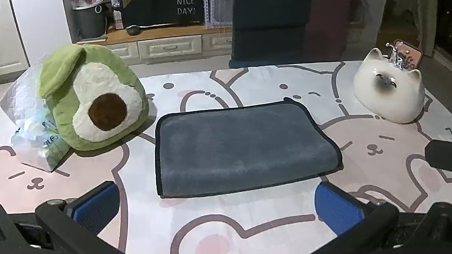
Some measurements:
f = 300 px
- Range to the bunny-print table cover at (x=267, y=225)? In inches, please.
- 15.6 in
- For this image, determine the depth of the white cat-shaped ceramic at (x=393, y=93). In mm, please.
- 532 mm
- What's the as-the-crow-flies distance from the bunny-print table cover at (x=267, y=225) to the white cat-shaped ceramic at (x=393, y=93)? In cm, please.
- 37.9 cm
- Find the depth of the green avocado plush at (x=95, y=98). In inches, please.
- 18.7 in
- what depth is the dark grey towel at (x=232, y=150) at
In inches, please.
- 19.4 in
